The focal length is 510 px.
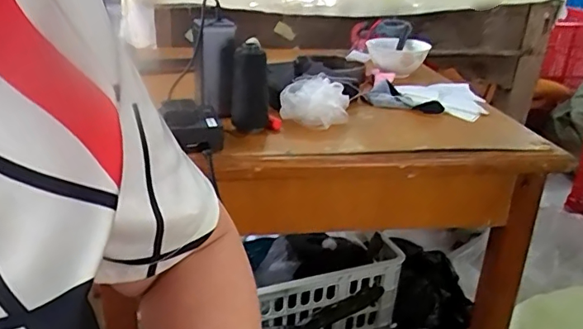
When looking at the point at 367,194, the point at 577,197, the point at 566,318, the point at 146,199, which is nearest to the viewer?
the point at 146,199

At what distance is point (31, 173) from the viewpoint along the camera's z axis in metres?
0.21

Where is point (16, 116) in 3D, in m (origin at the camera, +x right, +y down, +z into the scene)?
(-0.110, -0.019, 0.204)

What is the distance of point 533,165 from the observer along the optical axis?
25.34 inches

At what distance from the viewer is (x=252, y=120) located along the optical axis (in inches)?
25.63

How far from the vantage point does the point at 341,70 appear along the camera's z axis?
3.022 feet

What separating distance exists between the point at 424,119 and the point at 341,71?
0.673ft

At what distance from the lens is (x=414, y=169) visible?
626mm

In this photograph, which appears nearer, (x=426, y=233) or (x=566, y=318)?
(x=566, y=318)

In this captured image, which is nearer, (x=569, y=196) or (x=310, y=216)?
(x=310, y=216)

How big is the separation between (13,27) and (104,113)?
0.160ft

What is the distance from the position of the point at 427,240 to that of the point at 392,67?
65.2cm

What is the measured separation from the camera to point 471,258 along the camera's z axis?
1.28 meters

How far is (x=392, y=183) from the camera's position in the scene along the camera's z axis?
2.097ft

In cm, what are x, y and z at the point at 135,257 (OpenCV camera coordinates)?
(-9.4, 5.6, 31.1)

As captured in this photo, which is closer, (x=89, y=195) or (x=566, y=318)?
(x=89, y=195)

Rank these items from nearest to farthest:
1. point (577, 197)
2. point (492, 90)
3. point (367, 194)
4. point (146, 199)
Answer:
point (146, 199) < point (367, 194) < point (492, 90) < point (577, 197)

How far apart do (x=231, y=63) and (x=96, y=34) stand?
477 mm

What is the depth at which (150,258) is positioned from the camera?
316 mm

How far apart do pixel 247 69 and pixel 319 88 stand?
0.11 metres

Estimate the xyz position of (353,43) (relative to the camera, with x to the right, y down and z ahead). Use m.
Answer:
(0.137, -0.269, 1.140)

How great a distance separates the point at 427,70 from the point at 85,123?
0.94 metres

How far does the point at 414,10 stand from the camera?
1192 mm
